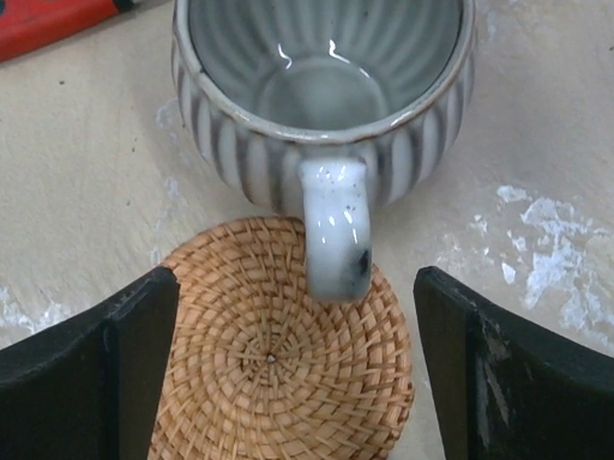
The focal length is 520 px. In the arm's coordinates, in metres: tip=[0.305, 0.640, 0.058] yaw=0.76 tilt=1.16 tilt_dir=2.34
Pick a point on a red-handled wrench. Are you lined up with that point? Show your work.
Red-handled wrench: at (38, 4)
Spot straight below the gripper: (300, 296)
Gap right in the image ≈ -0.111 m
Gap up in the image ≈ 0.124 m
Image right, in the arm's axes = (cos(yaw), sin(yaw)) = (cos(0.76), sin(0.76)) = (0.725, 0.689)
Image up, in the arm's axes = (-sin(yaw), cos(yaw)) = (-0.689, 0.725)
Move = gap right × image right + gap up × image up = -0.111 × (0.725, 0.689) + 0.124 × (-0.689, 0.725) = (-0.166, 0.013) m
New position = tip + move = (0.305, 0.640) + (-0.166, 0.013) = (0.139, 0.653) m
Distance to move = √((-0.166)² + 0.013²) = 0.167 m
Lined up (within 0.02 m)? 0.167 ≥ 0.02, so no
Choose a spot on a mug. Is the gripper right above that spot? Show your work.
Mug: at (311, 88)
Spot straight below the gripper: (300, 296)
Gap right in the image ≈ 0.004 m
Gap up in the image ≈ 0.076 m
Image right, in the arm's axes = (cos(yaw), sin(yaw)) = (cos(0.76), sin(0.76)) = (0.725, 0.689)
Image up, in the arm's axes = (-sin(yaw), cos(yaw)) = (-0.689, 0.725)
Move = gap right × image right + gap up × image up = 0.004 × (0.725, 0.689) + 0.076 × (-0.689, 0.725) = (-0.049, 0.058) m
New position = tip + move = (0.305, 0.640) + (-0.049, 0.058) = (0.256, 0.698) m
Distance to move = √((-0.049)² + 0.058²) = 0.076 m
Lined up (within 0.02 m)? 0.076 ≥ 0.02, so no
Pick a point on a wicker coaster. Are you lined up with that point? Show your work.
Wicker coaster: at (289, 393)
Spot straight below the gripper: (300, 296)
Gap right in the image ≈ -0.004 m
Gap up in the image ≈ -0.035 m
Image right, in the arm's axes = (cos(yaw), sin(yaw)) = (cos(0.76), sin(0.76)) = (0.725, 0.689)
Image up, in the arm's axes = (-sin(yaw), cos(yaw)) = (-0.689, 0.725)
Move = gap right × image right + gap up × image up = -0.004 × (0.725, 0.689) + (-0.035) × (-0.689, 0.725) = (0.021, -0.028) m
New position = tip + move = (0.305, 0.640) + (0.021, -0.028) = (0.326, 0.612) m
Distance to move = √(0.021² + (-0.028)²) = 0.035 m
Lined up (within 0.02 m)? 0.035 ≥ 0.02, so no
